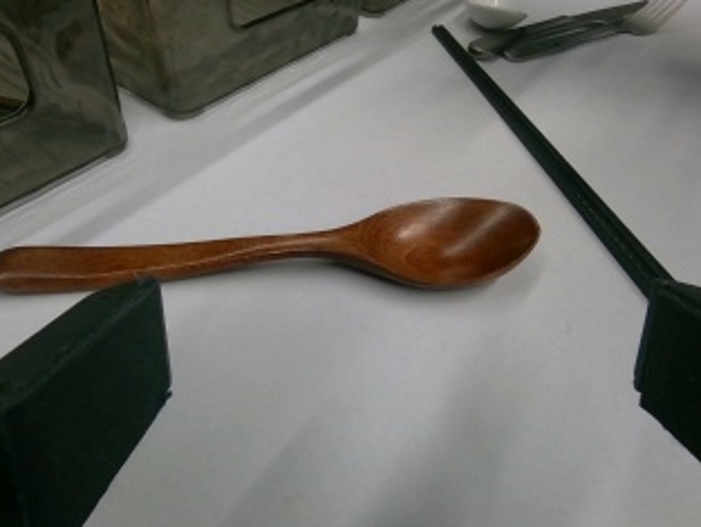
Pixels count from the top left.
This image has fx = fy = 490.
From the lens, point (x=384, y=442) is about 5.5 in away.
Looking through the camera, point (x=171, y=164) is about 8.1 in away.
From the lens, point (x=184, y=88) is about 8.5 in away.
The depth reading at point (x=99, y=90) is 7.2 in.
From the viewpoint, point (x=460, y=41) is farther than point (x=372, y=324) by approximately 6.0 in.
